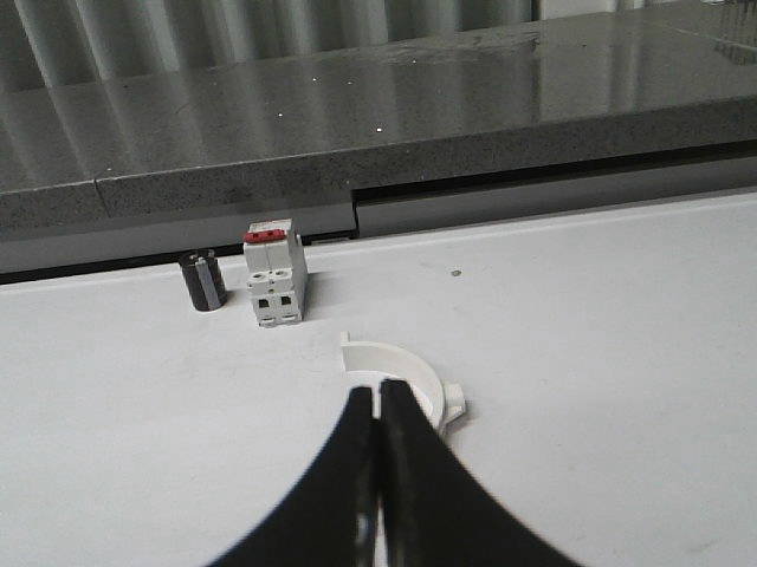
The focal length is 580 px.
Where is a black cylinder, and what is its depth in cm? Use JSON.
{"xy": [198, 265], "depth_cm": 47.4}
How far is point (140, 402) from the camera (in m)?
0.402
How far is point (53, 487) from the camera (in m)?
0.345
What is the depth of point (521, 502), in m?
0.295
